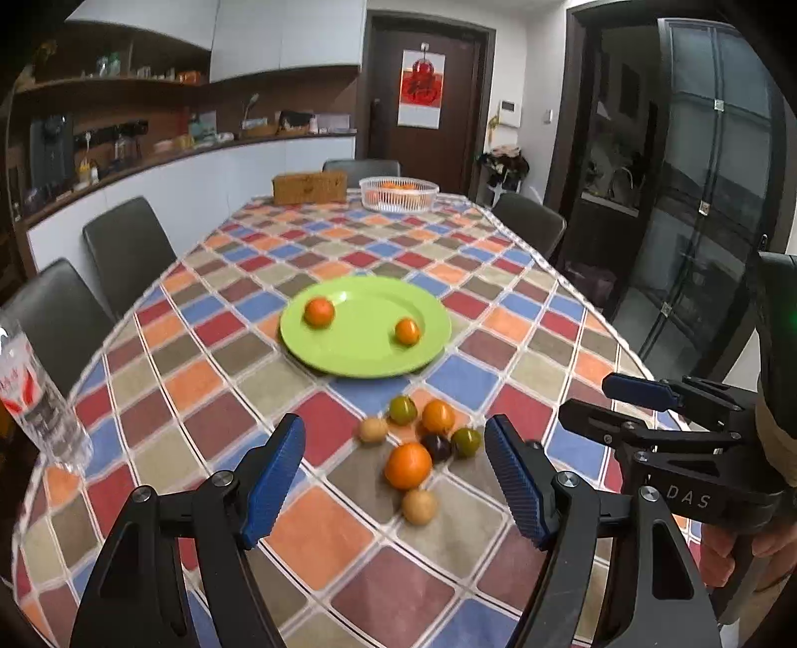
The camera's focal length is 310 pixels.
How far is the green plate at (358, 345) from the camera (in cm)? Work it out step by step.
True size ≈ 21.6 cm
Edges: (280, 327), (450, 327)
Size in the image = 450 − 280 = 170 px
Depth = focal length × true size ÷ size in the image = 310 × 21.6 ÷ 170 = 39.4 cm
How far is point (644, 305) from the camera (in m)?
1.114
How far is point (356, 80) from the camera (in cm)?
157.6
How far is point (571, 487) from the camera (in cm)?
6.8
